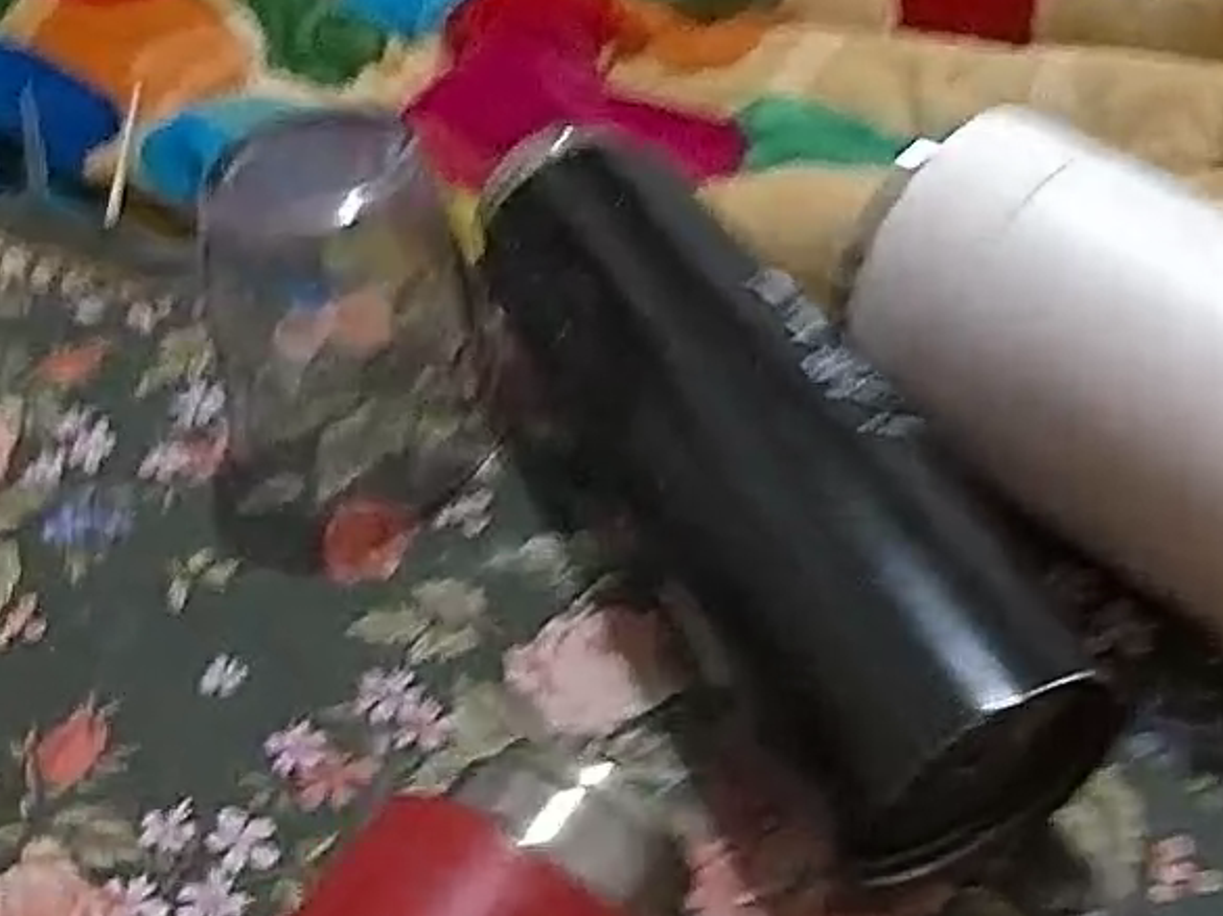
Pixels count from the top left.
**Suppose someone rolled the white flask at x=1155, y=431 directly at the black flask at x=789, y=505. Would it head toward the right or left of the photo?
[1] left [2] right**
1

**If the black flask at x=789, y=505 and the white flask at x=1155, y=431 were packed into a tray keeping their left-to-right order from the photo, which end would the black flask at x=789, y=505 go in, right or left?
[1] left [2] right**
1

